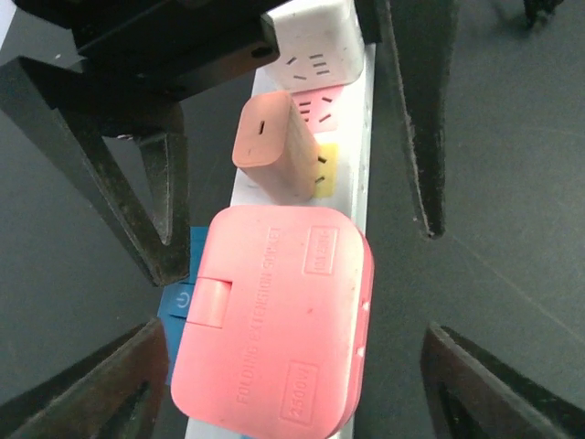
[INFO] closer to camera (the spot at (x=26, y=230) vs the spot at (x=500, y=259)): spot at (x=500, y=259)
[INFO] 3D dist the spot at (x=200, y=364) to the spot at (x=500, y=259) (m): 0.152
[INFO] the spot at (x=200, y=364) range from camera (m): 0.105
